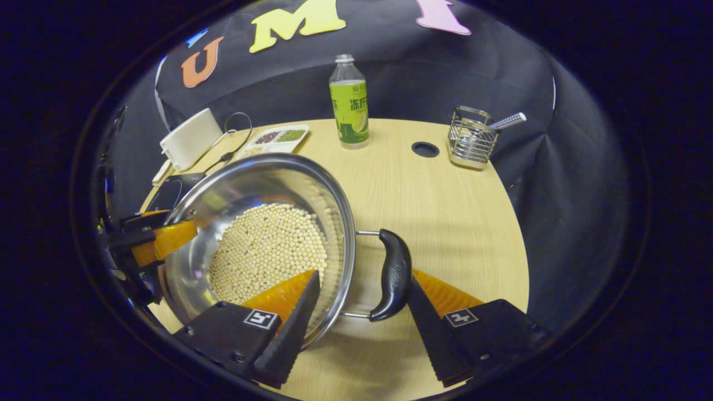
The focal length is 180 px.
Operator: how far apart pixel (361, 262) and pixel (341, 69)
In centimetres, please. Use a full sentence.
Robot: Pixel (361, 262) and pixel (341, 69) sit about 31.4 centimeters from each other.
Operator: Depth reading at pixel (240, 253) in centimetres? Use a full sentence.
Robot: Measured from the camera, pixel (240, 253) is 18.8 centimeters away.
Operator: For this image, is the camera closer to pixel (275, 84) or not, when compared with pixel (341, 69)? True or false?
Robot: false
Operator: Pixel (411, 175) or pixel (426, 329), which one's closer? Use a full sentence.
Robot: When pixel (426, 329) and pixel (411, 175) are compared by distance to the camera, the closer is pixel (426, 329).
